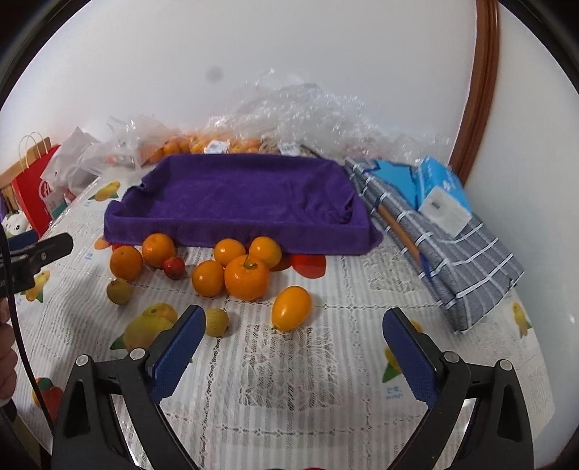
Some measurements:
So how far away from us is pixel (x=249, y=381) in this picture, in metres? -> Its depth is about 0.148 m.
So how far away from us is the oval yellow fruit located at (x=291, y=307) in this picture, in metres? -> Its depth is about 0.178 m.
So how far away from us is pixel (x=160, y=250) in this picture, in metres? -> Its depth is about 0.208 m.
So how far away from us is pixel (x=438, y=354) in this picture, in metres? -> Its depth is about 0.065 m.
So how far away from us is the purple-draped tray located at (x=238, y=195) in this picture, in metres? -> Its depth is about 0.330 m.
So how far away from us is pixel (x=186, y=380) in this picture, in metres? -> Its depth is about 0.139 m.
